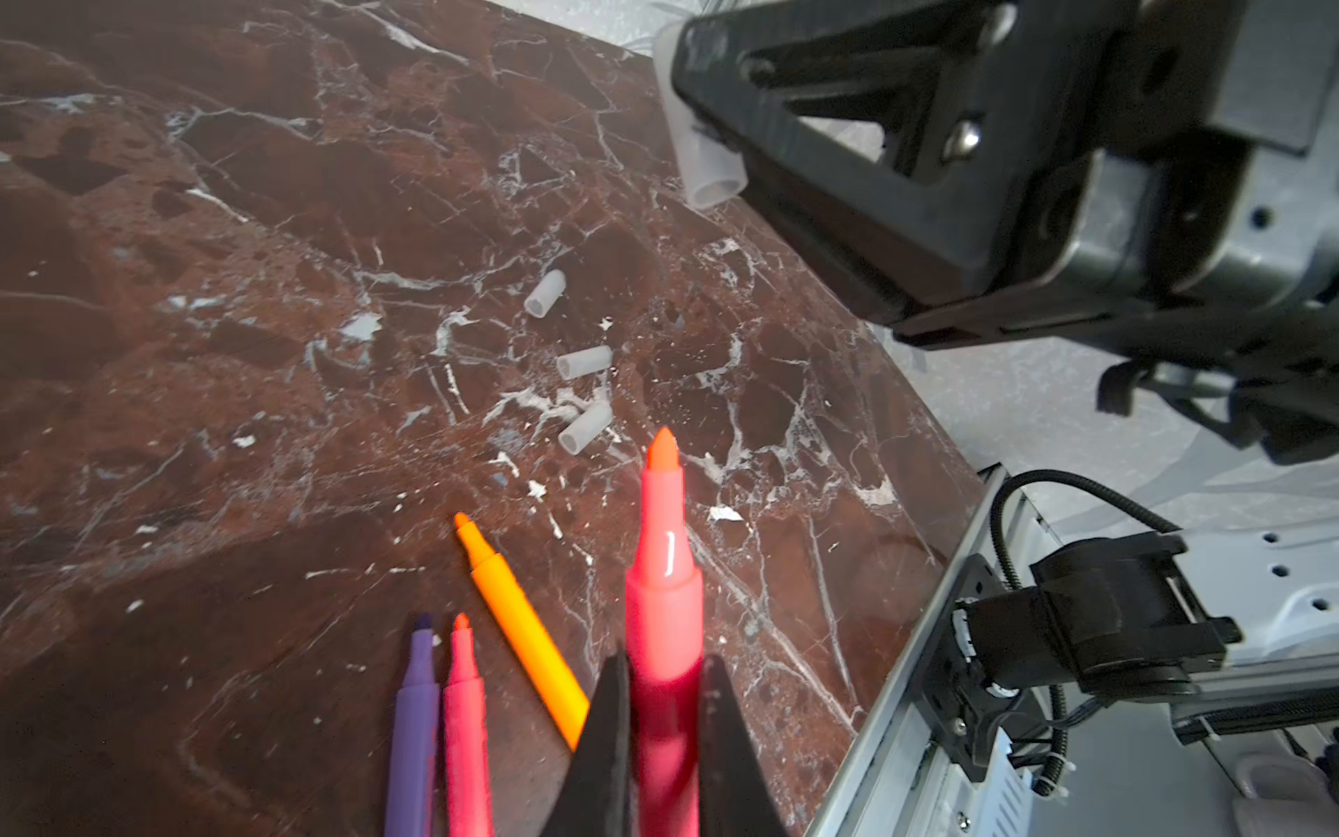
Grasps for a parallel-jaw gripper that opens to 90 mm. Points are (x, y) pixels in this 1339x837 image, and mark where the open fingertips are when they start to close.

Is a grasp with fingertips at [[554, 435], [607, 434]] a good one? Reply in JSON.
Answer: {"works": false, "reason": "slips"}

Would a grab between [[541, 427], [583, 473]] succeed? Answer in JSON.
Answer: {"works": false, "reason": "slips"}

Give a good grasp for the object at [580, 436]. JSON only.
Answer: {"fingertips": [[564, 408], [607, 451]]}

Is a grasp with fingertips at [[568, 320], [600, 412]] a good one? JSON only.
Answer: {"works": false, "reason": "blocked"}

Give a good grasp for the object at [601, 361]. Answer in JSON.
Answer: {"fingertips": [[573, 344], [596, 390]]}

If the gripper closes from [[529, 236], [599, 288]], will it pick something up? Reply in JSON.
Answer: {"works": false, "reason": "misses"}

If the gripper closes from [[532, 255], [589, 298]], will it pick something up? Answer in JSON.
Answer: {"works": false, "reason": "slips"}

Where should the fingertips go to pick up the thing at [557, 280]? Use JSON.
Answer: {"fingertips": [[522, 280], [567, 314]]}

